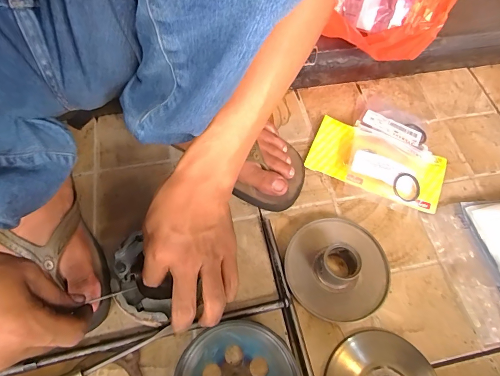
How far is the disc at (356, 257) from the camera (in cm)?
37.7
